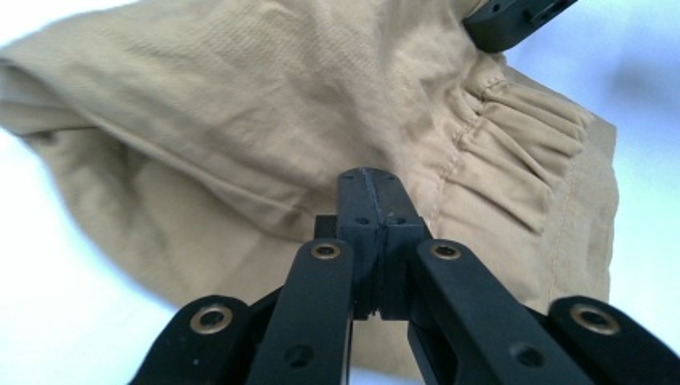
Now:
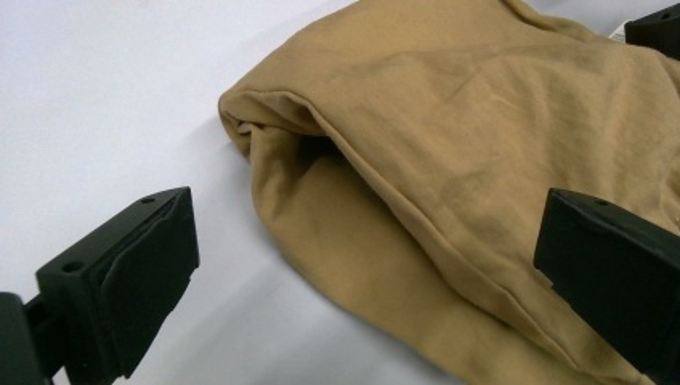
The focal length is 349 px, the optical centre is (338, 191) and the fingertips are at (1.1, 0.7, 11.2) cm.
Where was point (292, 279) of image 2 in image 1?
[145, 301]
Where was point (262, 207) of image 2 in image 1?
[90, 228]
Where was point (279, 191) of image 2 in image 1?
[105, 205]
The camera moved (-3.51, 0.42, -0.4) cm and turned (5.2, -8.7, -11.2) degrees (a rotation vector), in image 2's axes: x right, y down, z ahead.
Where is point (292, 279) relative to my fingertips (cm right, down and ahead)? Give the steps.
In image 1: (145, 301)
Lens distortion: small
With the camera's turn undone = (145, 301) rotated by (-5.2, 8.7, 11.2) degrees = (186, 294)
Parallax in x = 186 - 292 = -106 px
Pixels from centre = 186 - 338 = -152 px
Depth = (focal length * move right - pixels from centre * move ahead) / parallax = (349 * (-3.51) - (-152) * (-0.4)) / (-106) = (-1224.99 - 60.8) / (-106) = -1285.79 / (-106) = 12.1 cm
Right of the camera = (x - centre x) * depth / focal length = (292 - 338) * 12.1 / 349 = -1.6 cm
Down from the camera = (y - centre y) * depth / focal length = (279 - 191) * 12.1 / 349 = 3.1 cm
From the fingertips = (right, down, depth) - fingertips = (-1.6, 3.1, 12.1) - (1.1, 0.7, 11.2) = (-2.7, 2.4, 0.9) cm
Is that point where the fingertips would close? no
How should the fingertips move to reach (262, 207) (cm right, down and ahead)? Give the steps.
In image 1: (90, 228)
Lens distortion: small
With the camera's turn undone = (90, 228) rotated by (-5.2, 8.7, 11.2) degrees = (156, 215)
Parallax in x = 156 - 262 = -106 px
Pixels from centre = 156 - 338 = -182 px
Depth = (focal length * move right - pixels from centre * move ahead) / parallax = (349 * (-3.51) - (-182) * (-0.4)) / (-106) = (-1224.99 - 72.8) / (-106) = -1297.79 / (-106) = 12.2 cm
Right of the camera = (x - centre x) * depth / focal length = (262 - 338) * 12.2 / 349 = -2.7 cm
Down from the camera = (y - centre y) * depth / focal length = (207 - 191) * 12.2 / 349 = 0.6 cm
From the fingertips = (right, down, depth) - fingertips = (-2.7, 0.6, 12.2) - (1.1, 0.7, 11.2) = (-3.8, -0.1, 1.0) cm
Is that point where the fingertips would close? maybe
